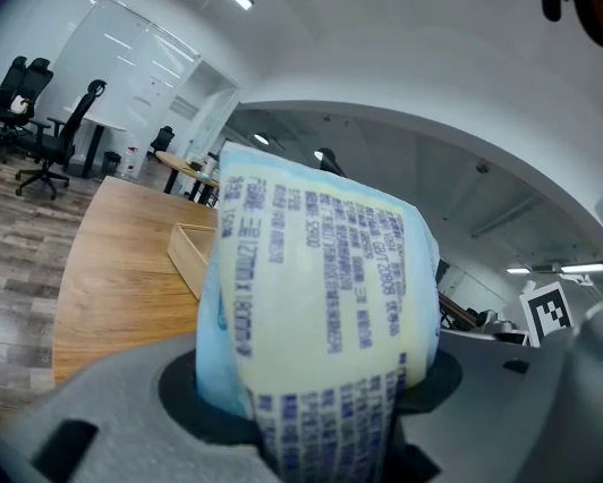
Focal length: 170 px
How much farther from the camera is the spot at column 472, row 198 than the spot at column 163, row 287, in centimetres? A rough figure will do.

298 cm

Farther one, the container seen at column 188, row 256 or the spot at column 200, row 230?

The spot at column 200, row 230

